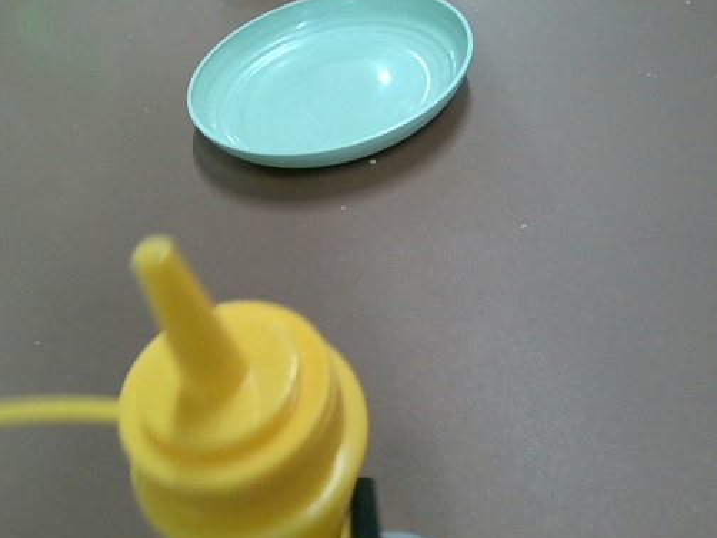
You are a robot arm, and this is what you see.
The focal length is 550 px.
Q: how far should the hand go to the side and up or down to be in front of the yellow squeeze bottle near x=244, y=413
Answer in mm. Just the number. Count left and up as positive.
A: [+6, +51]
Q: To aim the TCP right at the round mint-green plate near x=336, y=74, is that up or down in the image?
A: up
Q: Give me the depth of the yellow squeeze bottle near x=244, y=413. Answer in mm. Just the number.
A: 89
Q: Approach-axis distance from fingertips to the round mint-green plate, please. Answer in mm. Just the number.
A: 262
